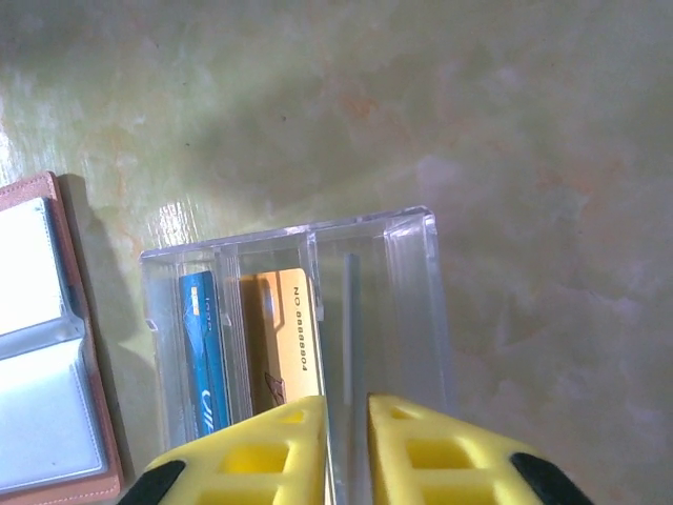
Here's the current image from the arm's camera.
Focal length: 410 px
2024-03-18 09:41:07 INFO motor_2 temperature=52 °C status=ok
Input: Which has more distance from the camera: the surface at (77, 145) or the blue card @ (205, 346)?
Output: the surface at (77, 145)
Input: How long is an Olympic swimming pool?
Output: An Olympic swimming pool is 50 metres long.
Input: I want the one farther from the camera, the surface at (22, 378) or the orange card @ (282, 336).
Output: the surface at (22, 378)
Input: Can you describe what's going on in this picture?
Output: A yellow gripper reaches over a clear plastic box with compartments, which holds a blue card and a gold-orange card. To the left, partly out of view, is an open brown-edged wallet-like holder with clear sleeves. Everything sits on a marbled surface.
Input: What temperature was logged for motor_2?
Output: 52 °C
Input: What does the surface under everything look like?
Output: It is a smooth, slightly shiny surface with a mottled, marble-like pattern in greenish grey with hints of pink.
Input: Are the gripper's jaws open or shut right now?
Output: The jaws are slightly open, with a narrow gap between their tips.
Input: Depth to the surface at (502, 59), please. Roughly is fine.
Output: roughly 16 centimeters
